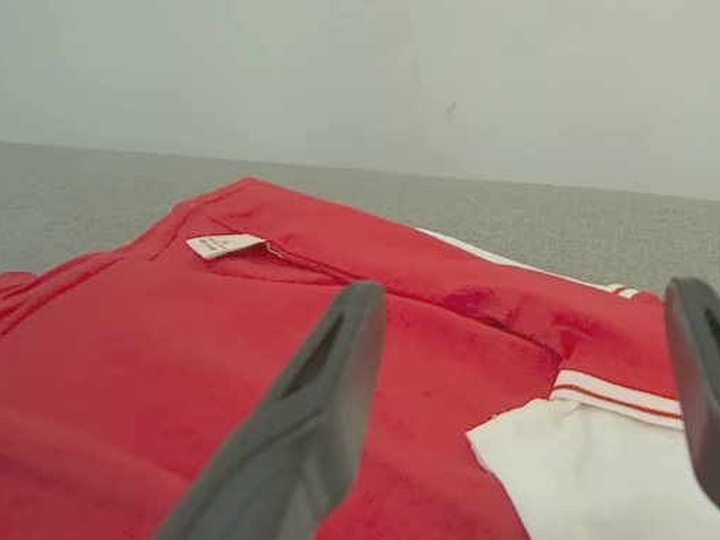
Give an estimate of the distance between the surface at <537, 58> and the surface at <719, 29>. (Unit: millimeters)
Around 163 millimeters.

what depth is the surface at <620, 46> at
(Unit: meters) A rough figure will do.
Around 0.60 meters.

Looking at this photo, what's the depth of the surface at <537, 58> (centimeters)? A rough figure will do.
Around 63 centimeters.

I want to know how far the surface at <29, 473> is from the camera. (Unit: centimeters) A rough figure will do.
Around 25 centimeters.

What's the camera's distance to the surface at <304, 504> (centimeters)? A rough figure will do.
Around 8 centimeters.

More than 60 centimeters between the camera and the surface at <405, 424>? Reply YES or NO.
NO.

